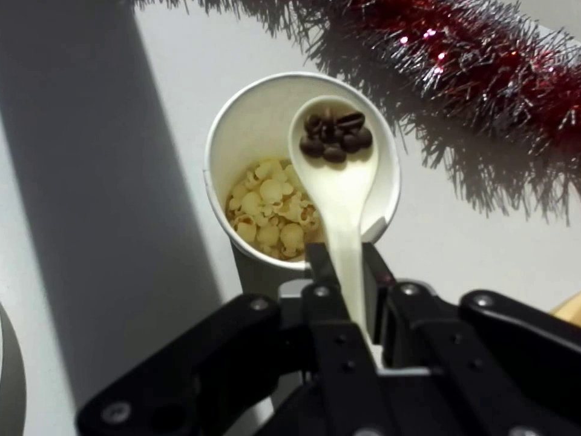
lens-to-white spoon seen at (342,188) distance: 6.8 in
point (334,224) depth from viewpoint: 6.5 in
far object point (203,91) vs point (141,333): point (203,91)
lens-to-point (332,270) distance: 5.7 in
